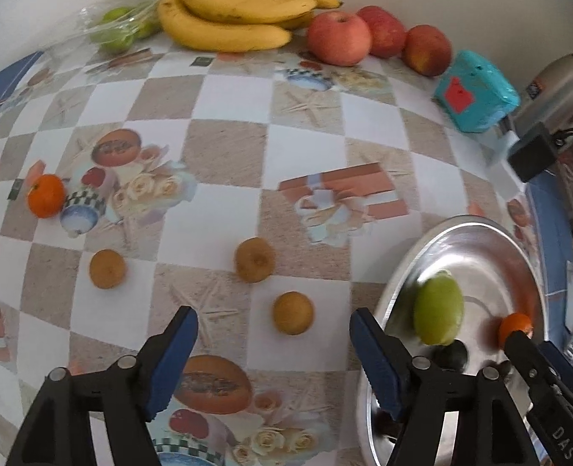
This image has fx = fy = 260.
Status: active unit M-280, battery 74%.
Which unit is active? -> The active unit is M-280.
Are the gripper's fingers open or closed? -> Open, spread apart
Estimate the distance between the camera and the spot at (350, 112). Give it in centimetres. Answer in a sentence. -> The distance between the lens and the spot at (350, 112) is 22.6 centimetres.
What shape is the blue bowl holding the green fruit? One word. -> White
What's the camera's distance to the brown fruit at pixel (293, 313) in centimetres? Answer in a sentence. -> The distance from the camera to the brown fruit at pixel (293, 313) is 14.3 centimetres.
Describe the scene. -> A black gripper reaches over a table covered with a checked, food-patterned cloth. Three small brown round fruits and a small orange one lie on the cloth, with a bowl of mixed fruit on the right. Bananas, red apples and a teal object sit along the far side.
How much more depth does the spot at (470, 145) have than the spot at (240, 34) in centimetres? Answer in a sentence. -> Relative to the spot at (240, 34), the spot at (470, 145) is further back by 3.5 centimetres.
